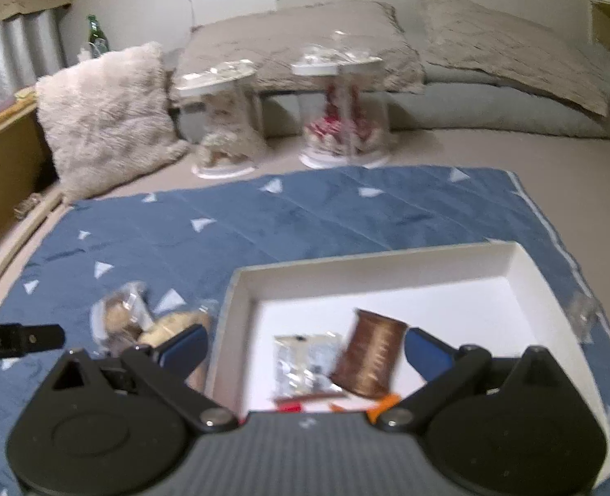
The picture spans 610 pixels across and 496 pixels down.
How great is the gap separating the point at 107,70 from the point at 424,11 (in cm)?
98.8

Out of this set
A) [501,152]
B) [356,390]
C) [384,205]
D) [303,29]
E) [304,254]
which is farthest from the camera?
[303,29]

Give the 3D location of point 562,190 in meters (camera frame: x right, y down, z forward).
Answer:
(0.540, -0.126, 0.461)

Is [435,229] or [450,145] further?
[450,145]

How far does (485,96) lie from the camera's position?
681 millimetres

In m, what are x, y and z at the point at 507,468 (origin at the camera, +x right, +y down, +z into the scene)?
(0.036, 0.038, 0.034)

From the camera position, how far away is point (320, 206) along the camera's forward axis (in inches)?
18.31

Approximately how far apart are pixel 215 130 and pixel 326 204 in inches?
13.55

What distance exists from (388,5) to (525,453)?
120.7 cm

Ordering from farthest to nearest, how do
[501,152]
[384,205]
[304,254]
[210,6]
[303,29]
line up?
[210,6], [303,29], [501,152], [384,205], [304,254]

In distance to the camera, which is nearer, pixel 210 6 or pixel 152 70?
pixel 152 70

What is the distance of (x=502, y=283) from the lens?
0.31m

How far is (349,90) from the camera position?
1.697 ft

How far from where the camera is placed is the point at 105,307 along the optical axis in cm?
33.4

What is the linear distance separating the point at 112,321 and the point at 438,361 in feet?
1.20

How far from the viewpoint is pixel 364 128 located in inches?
22.90

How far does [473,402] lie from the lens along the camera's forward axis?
0.06 m

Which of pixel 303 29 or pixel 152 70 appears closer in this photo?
pixel 152 70

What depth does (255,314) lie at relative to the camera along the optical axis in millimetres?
332

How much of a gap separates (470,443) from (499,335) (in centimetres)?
28.4

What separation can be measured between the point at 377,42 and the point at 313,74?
35.5cm

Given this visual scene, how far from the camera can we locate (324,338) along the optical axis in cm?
29.4

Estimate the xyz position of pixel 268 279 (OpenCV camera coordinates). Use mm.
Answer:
(-40, 34, 327)
